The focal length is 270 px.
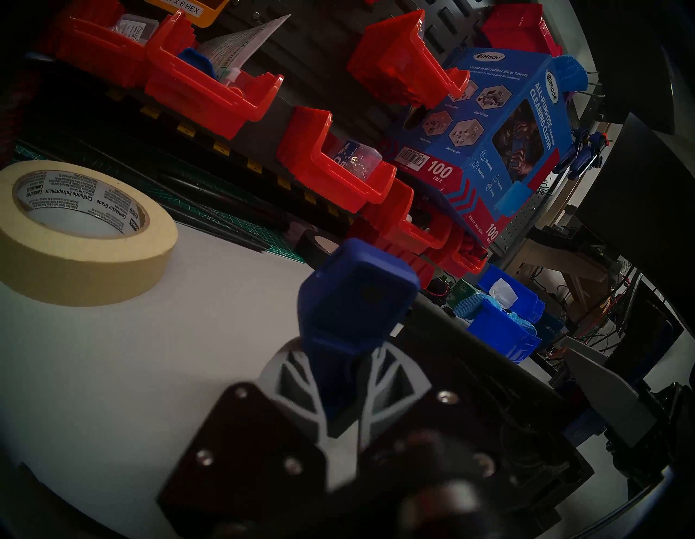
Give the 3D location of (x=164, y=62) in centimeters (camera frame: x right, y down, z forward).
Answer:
(-13.3, -15.2, 15.4)

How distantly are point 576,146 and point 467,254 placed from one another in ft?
1.91

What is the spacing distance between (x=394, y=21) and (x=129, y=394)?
16.88 inches

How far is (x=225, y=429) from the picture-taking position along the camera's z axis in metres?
0.06

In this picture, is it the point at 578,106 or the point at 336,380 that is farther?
the point at 578,106

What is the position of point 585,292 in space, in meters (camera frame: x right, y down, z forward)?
(1.352, 0.123, 1.311)

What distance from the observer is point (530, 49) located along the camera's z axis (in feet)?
1.21

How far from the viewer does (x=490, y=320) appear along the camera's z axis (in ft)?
1.61

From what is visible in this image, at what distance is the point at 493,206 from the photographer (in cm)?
36.5

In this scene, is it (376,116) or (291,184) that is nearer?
(376,116)

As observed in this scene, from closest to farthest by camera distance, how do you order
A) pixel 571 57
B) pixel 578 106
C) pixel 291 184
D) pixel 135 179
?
pixel 135 179
pixel 571 57
pixel 291 184
pixel 578 106

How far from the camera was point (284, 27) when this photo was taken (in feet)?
1.01

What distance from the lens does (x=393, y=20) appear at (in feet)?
0.92

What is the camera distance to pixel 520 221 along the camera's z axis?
0.78 meters

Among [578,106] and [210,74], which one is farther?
[578,106]

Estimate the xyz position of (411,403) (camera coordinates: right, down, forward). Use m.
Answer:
(0.017, 0.035, 0.068)

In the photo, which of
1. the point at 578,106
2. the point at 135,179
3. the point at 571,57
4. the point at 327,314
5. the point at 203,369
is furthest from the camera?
the point at 578,106

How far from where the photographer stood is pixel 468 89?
0.32 meters

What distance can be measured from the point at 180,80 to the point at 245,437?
234mm

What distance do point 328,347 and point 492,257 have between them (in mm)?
931

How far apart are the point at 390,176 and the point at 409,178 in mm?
73

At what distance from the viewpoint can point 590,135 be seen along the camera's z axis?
0.61m

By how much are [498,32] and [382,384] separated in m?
0.62
